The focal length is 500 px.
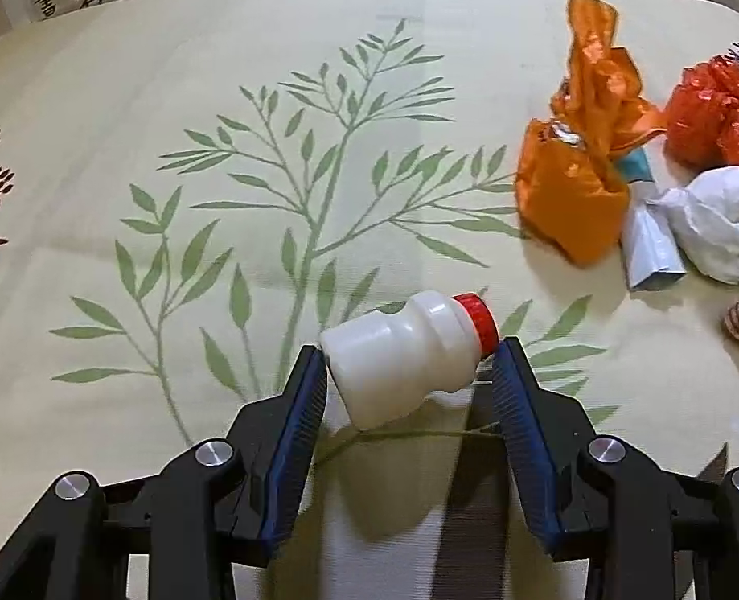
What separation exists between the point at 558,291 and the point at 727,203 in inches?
2.65

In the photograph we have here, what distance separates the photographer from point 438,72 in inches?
9.29

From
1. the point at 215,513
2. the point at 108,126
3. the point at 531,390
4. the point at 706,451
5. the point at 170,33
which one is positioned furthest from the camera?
the point at 170,33

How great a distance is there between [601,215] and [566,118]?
0.113ft

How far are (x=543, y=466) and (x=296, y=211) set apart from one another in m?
0.135

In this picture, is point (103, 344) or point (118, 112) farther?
point (118, 112)

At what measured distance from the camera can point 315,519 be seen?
0.398 ft

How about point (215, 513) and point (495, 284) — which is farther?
point (495, 284)

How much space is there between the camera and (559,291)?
0.512ft

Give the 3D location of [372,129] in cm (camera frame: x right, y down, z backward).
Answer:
(0.1, -7.5, -21.0)

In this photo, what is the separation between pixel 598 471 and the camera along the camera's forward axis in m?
0.072

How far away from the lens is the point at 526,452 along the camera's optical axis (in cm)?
8.5

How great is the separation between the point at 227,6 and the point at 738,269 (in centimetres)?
35.8

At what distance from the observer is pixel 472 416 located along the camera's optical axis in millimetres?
135

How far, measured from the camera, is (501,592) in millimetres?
107

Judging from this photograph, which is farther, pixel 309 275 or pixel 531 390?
pixel 309 275

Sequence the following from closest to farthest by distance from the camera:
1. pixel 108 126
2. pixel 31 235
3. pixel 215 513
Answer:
pixel 215 513 < pixel 31 235 < pixel 108 126

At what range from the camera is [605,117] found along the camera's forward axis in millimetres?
147

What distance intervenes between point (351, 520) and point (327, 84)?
7.92 inches

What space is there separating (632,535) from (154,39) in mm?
363

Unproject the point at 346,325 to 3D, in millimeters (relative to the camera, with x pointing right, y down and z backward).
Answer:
(-5, 6, -115)

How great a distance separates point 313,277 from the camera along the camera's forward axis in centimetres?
16.4

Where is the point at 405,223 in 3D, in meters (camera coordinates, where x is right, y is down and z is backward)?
(0.013, -0.027, -0.176)
